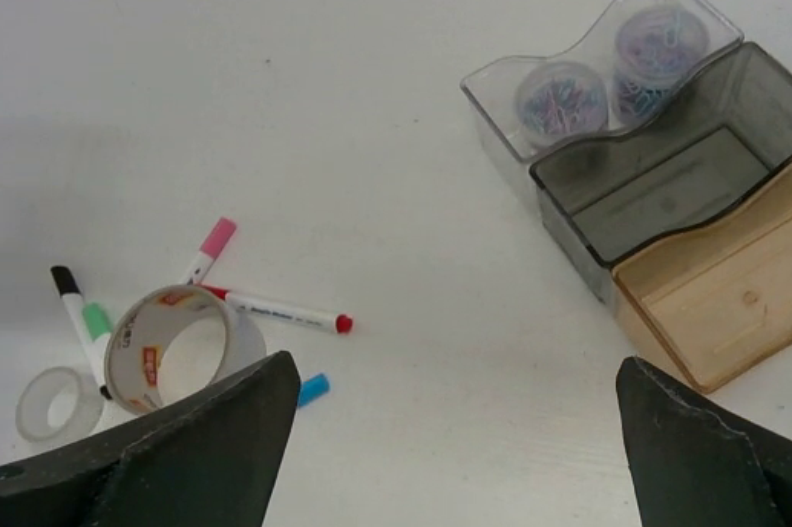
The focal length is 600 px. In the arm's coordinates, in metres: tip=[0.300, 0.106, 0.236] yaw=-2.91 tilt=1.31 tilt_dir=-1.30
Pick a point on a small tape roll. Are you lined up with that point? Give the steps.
Small tape roll: pixel (60, 383)
Where the gripper would land if lowered vertically: (533, 487)
Gap right in the picture ≈ -0.327 m
Gap up in the picture ≈ 0.072 m
Picture right, in the arm's axes = (cos(yaw), sin(yaw)) = (cos(-2.91), sin(-2.91)) = (-0.973, -0.230)
Picture up, in the arm's axes = (-sin(yaw), cos(yaw)) = (0.230, -0.973)
Move = gap right × picture right + gap up × picture up = -0.327 × (-0.973, -0.230) + 0.072 × (0.230, -0.973) = (0.335, 0.005) m
Target = tip + move = (0.300, 0.106) + (0.335, 0.005) = (0.635, 0.111) m
Distance to move = √(0.335² + 0.005²) = 0.335 m
Lined up (within 0.02 m)? 0.335 ≥ 0.02, so no
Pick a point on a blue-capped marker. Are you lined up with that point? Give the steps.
Blue-capped marker: pixel (313, 388)
Where the gripper would land if lowered vertically: (533, 487)
Gap right in the picture ≈ -0.138 m
Gap up in the picture ≈ 0.061 m
Picture right, in the arm's axes = (cos(yaw), sin(yaw)) = (cos(-2.91), sin(-2.91)) = (-0.973, -0.230)
Picture up, in the arm's axes = (-sin(yaw), cos(yaw)) = (0.230, -0.973)
Move = gap right × picture right + gap up × picture up = -0.138 × (-0.973, -0.230) + 0.061 × (0.230, -0.973) = (0.148, -0.028) m
Target = tip + move = (0.300, 0.106) + (0.148, -0.028) = (0.448, 0.078) m
Distance to move = √(0.148² + (-0.028)²) = 0.151 m
Lined up (within 0.02 m)? 0.151 ≥ 0.02, so no
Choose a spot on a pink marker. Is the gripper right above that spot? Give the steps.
Pink marker: pixel (213, 245)
Where the gripper would land if lowered vertically: (533, 487)
Gap right in the picture ≈ -0.226 m
Gap up in the picture ≈ 0.170 m
Picture right, in the arm's axes = (cos(yaw), sin(yaw)) = (cos(-2.91), sin(-2.91)) = (-0.973, -0.230)
Picture up, in the arm's axes = (-sin(yaw), cos(yaw)) = (0.230, -0.973)
Move = gap right × picture right + gap up × picture up = -0.226 × (-0.973, -0.230) + 0.170 × (0.230, -0.973) = (0.259, -0.113) m
Target = tip + move = (0.300, 0.106) + (0.259, -0.113) = (0.559, -0.007) m
Distance to move = √(0.259² + (-0.113)²) = 0.283 m
Lined up (within 0.02 m)? 0.283 ≥ 0.02, so no
